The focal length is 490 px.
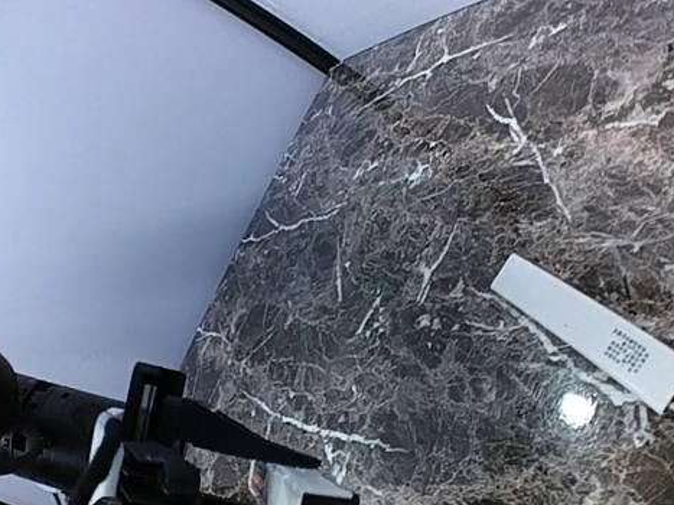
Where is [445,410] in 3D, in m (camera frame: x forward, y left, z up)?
(0.308, -0.072, -0.102)

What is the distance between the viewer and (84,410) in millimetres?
215

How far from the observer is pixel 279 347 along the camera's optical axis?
20.85 inches

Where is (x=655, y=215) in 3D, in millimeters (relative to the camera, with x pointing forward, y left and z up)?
(244, -183, 23)

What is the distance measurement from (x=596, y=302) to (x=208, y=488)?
45.6cm

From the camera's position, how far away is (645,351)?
8.34 inches

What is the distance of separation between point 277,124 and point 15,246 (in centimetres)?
49.3

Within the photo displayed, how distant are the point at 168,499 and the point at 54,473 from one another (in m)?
0.11

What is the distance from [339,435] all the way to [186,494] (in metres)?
0.26

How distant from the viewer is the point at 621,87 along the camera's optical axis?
30.1 centimetres

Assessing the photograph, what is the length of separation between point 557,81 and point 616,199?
137 mm

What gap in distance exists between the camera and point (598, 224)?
277 millimetres

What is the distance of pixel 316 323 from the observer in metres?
0.49

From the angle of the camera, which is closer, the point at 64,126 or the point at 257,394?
the point at 257,394

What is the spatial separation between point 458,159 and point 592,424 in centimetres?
26.5

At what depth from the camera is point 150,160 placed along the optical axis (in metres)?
0.76

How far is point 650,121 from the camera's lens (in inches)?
10.67

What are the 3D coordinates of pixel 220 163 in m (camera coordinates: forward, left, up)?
(0.812, 0.196, 0.151)

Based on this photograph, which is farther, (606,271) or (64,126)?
(64,126)

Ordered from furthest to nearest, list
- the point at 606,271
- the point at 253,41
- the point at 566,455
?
the point at 253,41 > the point at 606,271 > the point at 566,455

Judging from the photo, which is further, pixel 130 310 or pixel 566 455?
pixel 130 310

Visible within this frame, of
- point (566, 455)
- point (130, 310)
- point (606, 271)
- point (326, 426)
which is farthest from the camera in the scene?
point (130, 310)

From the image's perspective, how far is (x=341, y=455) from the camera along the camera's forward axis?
1.204ft
